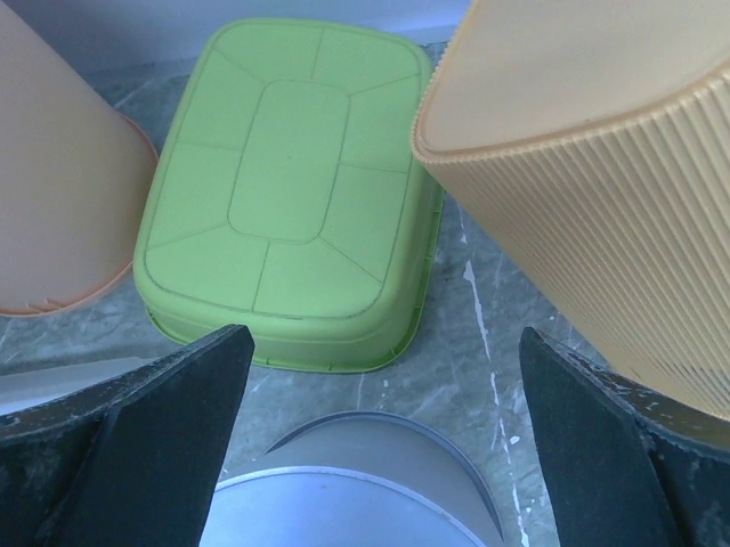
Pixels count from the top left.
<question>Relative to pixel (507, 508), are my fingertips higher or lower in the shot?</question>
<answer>Higher.</answer>
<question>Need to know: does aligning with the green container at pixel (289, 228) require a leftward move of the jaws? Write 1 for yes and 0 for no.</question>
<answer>1</answer>
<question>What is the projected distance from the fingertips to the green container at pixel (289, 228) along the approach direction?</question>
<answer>About 8.6 in.</answer>
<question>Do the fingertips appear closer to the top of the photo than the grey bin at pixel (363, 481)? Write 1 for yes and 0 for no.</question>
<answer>1.</answer>
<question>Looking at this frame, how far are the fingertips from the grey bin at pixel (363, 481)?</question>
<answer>About 3.0 in.</answer>
